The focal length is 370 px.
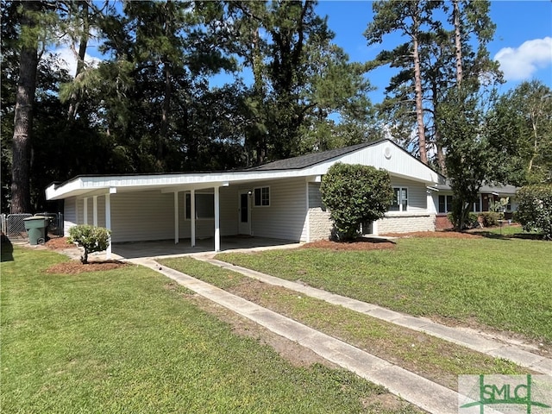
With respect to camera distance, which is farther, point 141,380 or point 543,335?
point 543,335

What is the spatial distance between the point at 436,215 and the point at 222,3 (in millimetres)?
18358

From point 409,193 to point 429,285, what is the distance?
1192 centimetres

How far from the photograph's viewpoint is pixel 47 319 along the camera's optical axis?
4.86 m

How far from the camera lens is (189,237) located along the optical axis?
16344 millimetres

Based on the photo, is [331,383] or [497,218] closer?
[331,383]

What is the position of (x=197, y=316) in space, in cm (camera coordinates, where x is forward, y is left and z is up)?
(496, 107, -148)

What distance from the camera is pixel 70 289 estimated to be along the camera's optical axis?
6594mm

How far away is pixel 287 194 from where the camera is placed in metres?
14.6

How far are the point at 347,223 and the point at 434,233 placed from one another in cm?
622

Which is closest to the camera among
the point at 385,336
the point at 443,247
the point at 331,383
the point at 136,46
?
the point at 331,383

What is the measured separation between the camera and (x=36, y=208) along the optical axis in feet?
74.3

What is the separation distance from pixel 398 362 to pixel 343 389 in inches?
30.7

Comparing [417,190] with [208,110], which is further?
[208,110]

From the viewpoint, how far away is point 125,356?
3633 millimetres

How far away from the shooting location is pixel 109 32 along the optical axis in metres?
17.5

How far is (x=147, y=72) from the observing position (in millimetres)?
22344

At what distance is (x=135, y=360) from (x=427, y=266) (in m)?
6.68

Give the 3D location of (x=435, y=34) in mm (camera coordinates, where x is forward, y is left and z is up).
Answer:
(27219, -11892, 12790)

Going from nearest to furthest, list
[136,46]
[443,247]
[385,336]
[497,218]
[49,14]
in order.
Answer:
[385,336] < [443,247] < [49,14] < [136,46] < [497,218]

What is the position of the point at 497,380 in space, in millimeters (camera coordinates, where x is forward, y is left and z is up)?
(3162, -1910, -1501)

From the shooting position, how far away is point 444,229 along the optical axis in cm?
1966

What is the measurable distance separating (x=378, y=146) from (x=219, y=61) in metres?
11.1
